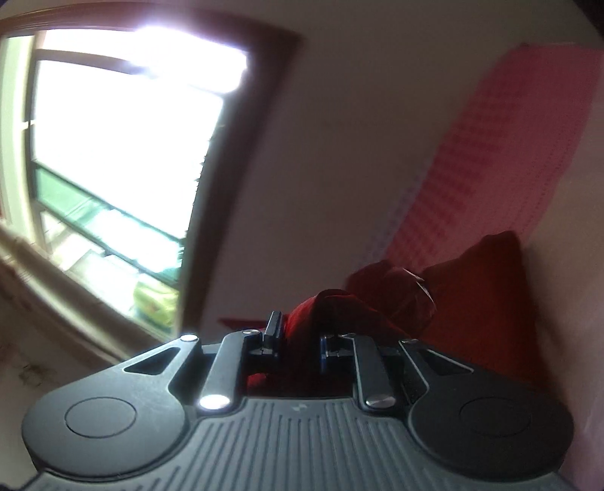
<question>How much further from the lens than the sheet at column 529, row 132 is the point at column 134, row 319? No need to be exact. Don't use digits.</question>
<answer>eighty-two centimetres</answer>
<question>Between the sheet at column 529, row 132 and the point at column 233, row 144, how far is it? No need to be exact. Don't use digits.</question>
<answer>fifty-two centimetres</answer>
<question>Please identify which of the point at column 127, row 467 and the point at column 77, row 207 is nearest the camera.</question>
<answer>the point at column 127, row 467</answer>
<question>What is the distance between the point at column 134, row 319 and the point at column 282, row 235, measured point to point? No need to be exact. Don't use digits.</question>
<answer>eighty-five centimetres</answer>
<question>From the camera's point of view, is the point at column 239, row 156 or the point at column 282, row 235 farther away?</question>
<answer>the point at column 282, row 235</answer>
